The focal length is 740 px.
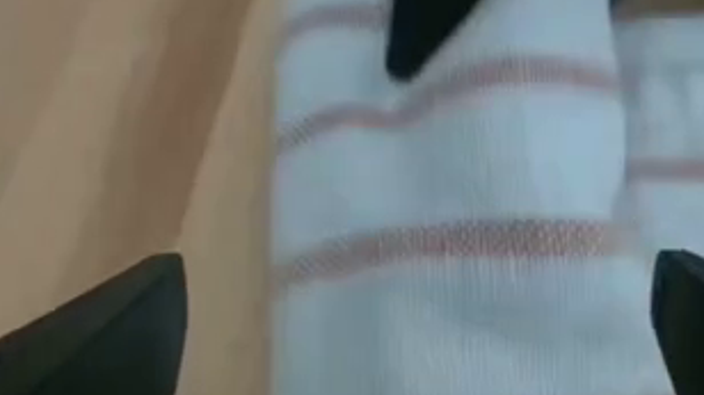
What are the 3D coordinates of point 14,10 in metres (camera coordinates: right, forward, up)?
(-0.093, 0.200, 0.052)

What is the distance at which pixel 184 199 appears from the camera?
179 millimetres

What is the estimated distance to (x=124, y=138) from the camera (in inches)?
7.29

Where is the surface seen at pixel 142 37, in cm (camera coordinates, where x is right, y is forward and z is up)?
(-5.7, 19.8, 4.3)

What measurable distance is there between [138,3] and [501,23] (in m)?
0.107

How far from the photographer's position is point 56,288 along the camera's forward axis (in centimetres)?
16.9

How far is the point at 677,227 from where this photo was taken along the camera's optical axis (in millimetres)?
181

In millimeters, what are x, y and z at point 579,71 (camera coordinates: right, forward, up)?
(46, 149, 26)

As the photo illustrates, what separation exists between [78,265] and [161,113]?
4.4 cm

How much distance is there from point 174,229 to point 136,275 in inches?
3.20

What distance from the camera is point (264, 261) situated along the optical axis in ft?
0.569

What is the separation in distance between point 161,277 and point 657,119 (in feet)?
0.483

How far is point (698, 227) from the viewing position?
182 mm

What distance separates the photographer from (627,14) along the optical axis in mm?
209

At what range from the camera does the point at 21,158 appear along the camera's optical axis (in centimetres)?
18.2

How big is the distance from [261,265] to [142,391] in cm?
8.4

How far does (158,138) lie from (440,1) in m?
0.080

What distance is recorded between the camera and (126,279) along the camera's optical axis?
3.75 inches
